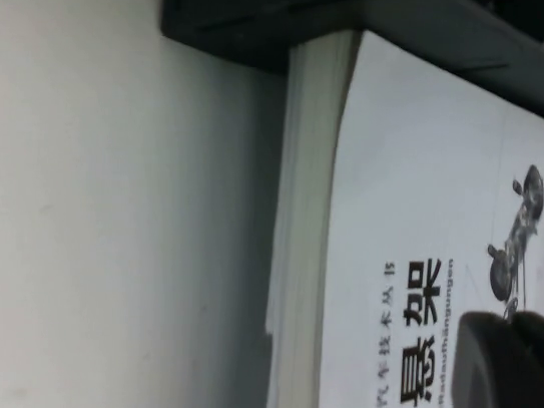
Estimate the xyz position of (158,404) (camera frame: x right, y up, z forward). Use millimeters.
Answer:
(-41, -72, 219)

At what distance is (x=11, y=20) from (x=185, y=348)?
0.414 feet

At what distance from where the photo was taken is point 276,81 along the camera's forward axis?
0.256 meters

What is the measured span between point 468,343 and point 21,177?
5.31 inches

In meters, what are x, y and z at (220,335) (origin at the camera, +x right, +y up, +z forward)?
(-0.020, -0.052, 0.239)

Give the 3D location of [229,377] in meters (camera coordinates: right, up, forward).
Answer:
(-0.017, -0.069, 0.243)

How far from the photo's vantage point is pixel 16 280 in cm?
18.2

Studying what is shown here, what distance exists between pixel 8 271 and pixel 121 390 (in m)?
0.058

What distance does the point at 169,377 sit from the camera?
0.222m

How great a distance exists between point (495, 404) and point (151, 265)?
0.149 meters

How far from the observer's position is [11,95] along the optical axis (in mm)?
177

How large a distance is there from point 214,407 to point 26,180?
11.5cm

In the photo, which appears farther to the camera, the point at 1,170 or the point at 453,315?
the point at 453,315

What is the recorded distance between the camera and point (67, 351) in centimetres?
19.2

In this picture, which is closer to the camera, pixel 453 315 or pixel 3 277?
pixel 3 277

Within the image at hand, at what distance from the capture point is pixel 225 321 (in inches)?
9.46

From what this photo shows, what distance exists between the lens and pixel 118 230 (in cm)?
20.3

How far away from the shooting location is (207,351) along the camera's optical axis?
235 millimetres

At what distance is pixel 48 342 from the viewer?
18.8 centimetres
